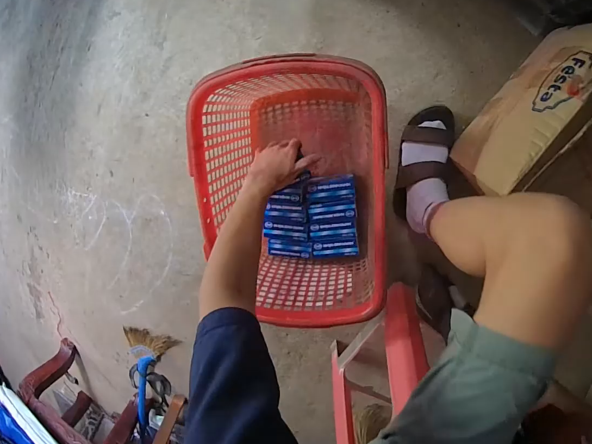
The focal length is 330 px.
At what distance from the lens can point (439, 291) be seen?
701 mm

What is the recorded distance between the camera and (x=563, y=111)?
30.4cm

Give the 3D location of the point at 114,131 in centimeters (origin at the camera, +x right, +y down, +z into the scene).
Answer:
(-51.4, -23.9, 80.4)

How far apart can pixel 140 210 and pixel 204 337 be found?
27.84 inches

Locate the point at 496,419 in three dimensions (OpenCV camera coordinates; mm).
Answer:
(170, 183, 222)

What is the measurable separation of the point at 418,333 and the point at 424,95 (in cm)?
50.3

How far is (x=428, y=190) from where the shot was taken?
0.630m

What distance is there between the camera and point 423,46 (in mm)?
593

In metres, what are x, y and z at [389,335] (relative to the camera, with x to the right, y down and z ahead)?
(0.179, 0.229, 0.623)

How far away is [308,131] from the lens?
70.6 cm

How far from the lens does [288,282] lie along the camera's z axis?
2.302 ft

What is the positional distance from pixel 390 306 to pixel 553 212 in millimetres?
517

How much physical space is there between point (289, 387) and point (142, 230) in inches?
25.95

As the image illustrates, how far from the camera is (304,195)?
0.684 m

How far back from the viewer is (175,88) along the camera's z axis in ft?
2.337

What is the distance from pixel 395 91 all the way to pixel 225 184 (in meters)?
0.397

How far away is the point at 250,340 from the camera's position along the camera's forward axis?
286 millimetres

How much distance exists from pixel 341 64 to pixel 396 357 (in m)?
0.510
